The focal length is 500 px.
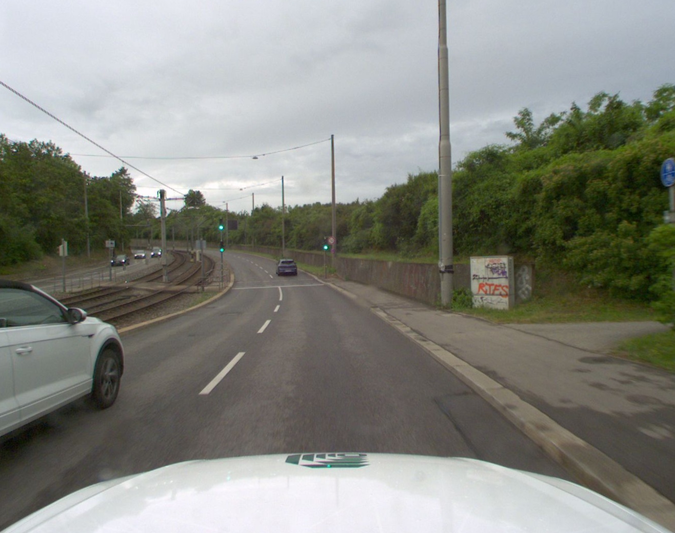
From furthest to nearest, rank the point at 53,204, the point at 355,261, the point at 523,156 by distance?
the point at 53,204 → the point at 355,261 → the point at 523,156

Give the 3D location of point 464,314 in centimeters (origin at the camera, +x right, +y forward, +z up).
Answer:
(325, 1298, -124)

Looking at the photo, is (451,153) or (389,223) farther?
(389,223)

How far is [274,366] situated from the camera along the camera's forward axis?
758cm

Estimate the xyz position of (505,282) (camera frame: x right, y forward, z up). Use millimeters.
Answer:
(4740, 14298, -433)

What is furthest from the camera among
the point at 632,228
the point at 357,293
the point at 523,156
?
the point at 357,293

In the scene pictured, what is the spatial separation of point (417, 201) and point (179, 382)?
20133 mm

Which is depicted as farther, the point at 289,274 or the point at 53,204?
the point at 53,204

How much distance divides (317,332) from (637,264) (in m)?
8.00

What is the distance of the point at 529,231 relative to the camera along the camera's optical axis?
52.8ft

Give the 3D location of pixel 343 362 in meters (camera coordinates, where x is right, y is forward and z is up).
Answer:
(0.09, 7.83, -1.48)

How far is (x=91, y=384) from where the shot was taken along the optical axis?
507 cm

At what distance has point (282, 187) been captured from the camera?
71.9 m

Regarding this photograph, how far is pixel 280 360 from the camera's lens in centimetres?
806

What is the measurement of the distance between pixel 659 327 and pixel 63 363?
28.0ft

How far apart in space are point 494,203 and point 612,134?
446 centimetres

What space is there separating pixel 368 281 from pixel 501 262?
15721mm

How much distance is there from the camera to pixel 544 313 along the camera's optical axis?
12.1m

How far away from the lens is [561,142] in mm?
17988

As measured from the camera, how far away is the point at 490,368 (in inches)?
258

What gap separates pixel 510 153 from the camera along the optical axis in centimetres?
1935

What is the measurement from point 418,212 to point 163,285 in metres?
18.2
